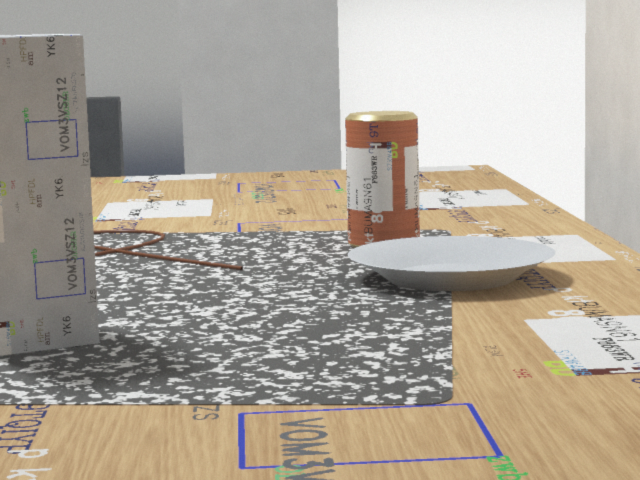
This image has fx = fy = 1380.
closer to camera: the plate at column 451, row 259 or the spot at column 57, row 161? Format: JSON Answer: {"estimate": "spot at column 57, row 161"}
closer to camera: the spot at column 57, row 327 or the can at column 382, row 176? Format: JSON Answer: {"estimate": "spot at column 57, row 327"}
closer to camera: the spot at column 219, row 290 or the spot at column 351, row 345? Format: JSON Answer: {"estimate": "spot at column 351, row 345"}
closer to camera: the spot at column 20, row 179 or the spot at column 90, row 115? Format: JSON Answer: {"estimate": "spot at column 20, row 179"}
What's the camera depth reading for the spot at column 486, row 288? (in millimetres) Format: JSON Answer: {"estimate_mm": 1057}
